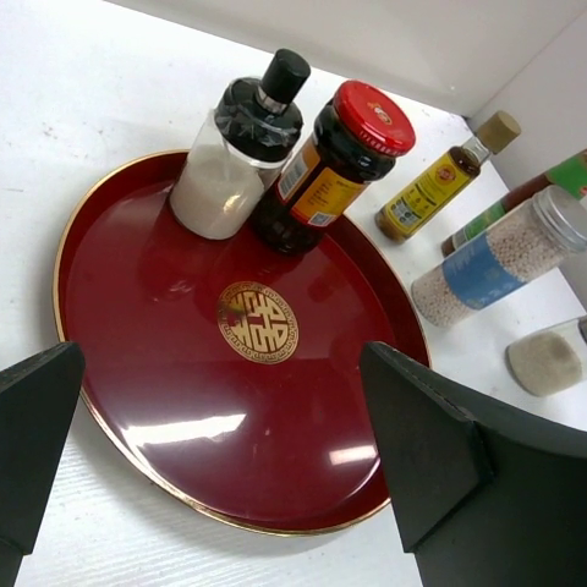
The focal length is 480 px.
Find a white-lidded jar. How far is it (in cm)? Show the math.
Location: (549, 229)
Opposite edges: (484, 232), (520, 286)
Apparent size = sqrt((520 - 484)**2 + (286 - 232)**2) = 65 px
Real size ~ 5.4 cm
Distance from the camera = focal length * real size / apparent size = 480 * 5.4 / 65 = 39.9 cm
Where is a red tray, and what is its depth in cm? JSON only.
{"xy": [223, 345], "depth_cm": 33.7}
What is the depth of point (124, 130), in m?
0.408
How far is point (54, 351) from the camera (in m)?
0.133
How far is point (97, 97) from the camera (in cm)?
41.3
